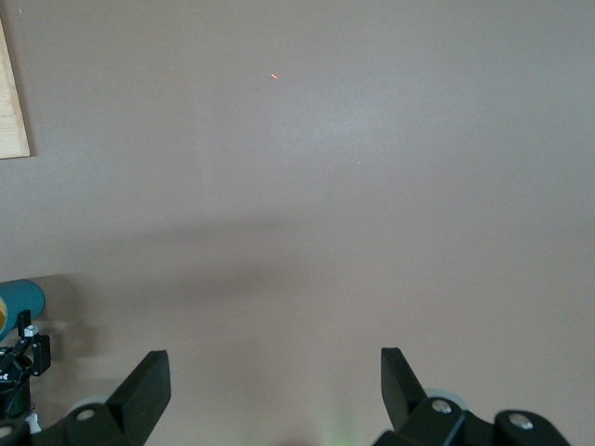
At what distance from the camera does the spot at (468, 295) appear? Roughly is fine.
=> 64cm.
Guess how far the cup at (20, 302) is from the lens. Roughly is fine.
=> 58cm.
Tell me how far into the scene the spot at (511, 17) sits, measured from the camera. Roughly is fine.
=> 57cm.
Find the distance between the spot at (331, 121) and the camera. Roughly is fine.
=> 59cm.
Let me check the distance from the cup at (20, 302) to the spot at (191, 252). Roughly is fine.
=> 28cm.
What is the distance between the camera and the spot at (492, 210)? Roughly is fine.
=> 62cm.
How much deeper does the spot at (191, 252) sit in the image than the spot at (394, 351)? Roughly is fine.
=> 48cm.
